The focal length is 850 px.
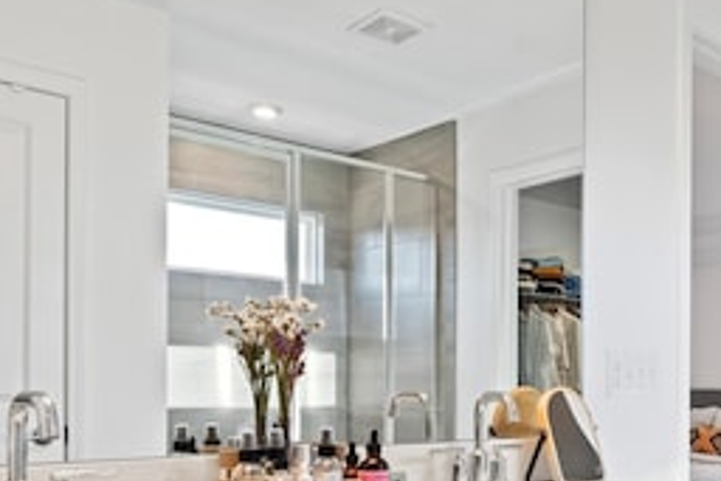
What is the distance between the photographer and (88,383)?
132 centimetres

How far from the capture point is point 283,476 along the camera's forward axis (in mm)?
1263

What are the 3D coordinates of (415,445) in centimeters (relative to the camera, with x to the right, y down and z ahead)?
(11, 41, 167)

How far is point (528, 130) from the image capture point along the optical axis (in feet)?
6.41

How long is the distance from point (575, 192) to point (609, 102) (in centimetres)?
26

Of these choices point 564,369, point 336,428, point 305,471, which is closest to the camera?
point 305,471

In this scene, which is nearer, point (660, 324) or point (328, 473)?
point (328, 473)

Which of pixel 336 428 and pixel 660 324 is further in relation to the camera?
pixel 660 324

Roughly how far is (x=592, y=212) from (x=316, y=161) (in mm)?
729

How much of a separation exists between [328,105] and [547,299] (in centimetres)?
66

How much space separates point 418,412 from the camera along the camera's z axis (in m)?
1.69

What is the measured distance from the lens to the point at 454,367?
1770 millimetres

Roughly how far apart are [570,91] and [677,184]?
41cm

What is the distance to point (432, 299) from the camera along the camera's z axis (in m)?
1.75

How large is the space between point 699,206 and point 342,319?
4.62 meters

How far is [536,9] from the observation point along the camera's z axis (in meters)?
1.99

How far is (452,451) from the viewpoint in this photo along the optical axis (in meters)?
1.68

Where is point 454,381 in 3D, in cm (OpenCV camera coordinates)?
(20, 30, 177)

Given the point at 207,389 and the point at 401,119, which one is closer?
the point at 207,389

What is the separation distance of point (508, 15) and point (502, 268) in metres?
0.56

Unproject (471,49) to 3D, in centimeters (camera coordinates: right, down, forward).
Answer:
(25, -41, 193)

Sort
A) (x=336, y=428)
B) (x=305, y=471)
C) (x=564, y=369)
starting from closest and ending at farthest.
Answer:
(x=305, y=471)
(x=336, y=428)
(x=564, y=369)

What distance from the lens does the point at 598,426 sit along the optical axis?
6.26 ft
